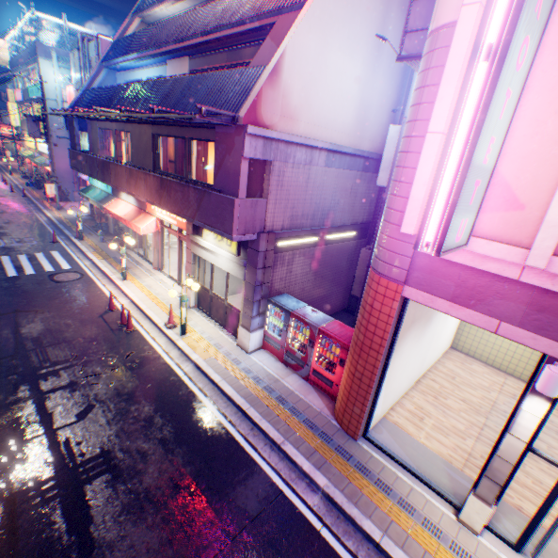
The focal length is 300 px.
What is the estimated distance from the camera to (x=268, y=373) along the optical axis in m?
9.99

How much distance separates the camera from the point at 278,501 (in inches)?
257

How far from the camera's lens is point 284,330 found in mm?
10114

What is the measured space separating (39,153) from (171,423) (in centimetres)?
3802

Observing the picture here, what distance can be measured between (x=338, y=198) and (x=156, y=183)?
700 cm

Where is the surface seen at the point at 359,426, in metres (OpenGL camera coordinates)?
(2.09, -3.80, -7.74)

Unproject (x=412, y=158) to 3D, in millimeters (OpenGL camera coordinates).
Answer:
(2561, 2305, -5706)

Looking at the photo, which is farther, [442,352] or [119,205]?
[119,205]

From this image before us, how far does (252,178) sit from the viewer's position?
9644 millimetres

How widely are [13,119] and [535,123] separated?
165 ft

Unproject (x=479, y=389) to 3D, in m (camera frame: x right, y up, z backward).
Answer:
(7.09, -3.89, -10.57)

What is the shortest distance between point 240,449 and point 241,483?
0.84 metres

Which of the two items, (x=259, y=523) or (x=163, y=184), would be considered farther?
(x=163, y=184)

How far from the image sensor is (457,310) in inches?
222

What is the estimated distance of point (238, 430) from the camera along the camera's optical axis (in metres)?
8.06

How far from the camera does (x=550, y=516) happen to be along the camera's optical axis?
6706 millimetres

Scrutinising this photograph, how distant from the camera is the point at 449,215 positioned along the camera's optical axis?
3.92 meters

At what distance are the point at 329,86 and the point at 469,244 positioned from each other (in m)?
6.96

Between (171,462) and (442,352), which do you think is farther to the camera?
(442,352)

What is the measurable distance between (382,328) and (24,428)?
29.0 ft

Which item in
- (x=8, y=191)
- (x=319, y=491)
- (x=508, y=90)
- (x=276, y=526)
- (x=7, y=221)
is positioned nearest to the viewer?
(x=508, y=90)

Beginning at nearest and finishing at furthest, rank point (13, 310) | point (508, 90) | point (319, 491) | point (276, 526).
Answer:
point (508, 90), point (276, 526), point (319, 491), point (13, 310)

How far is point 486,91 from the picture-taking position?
341 centimetres
